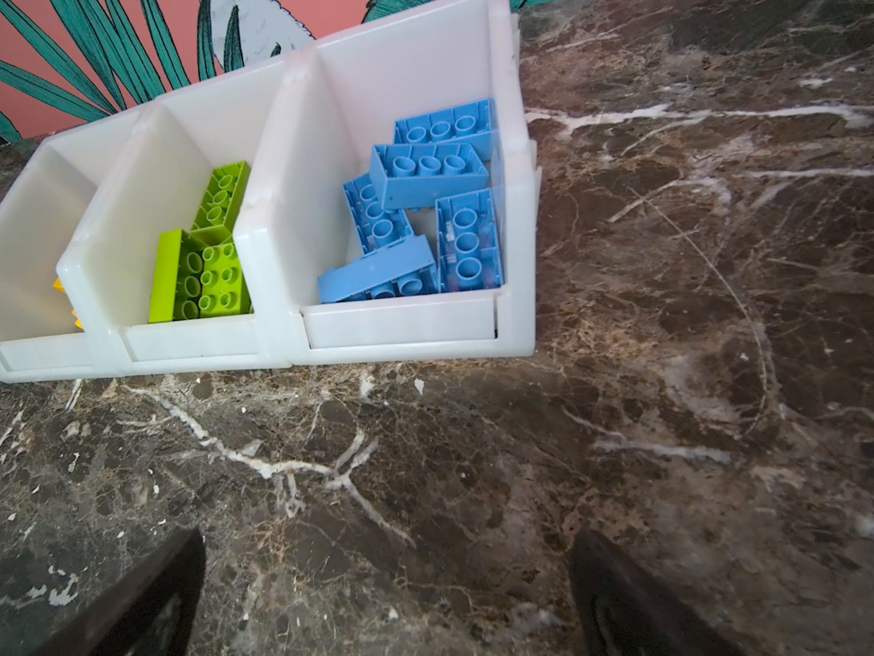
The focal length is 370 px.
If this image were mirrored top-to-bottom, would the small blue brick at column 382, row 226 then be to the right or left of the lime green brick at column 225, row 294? right
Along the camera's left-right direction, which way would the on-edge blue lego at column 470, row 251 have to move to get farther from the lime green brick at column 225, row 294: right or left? right
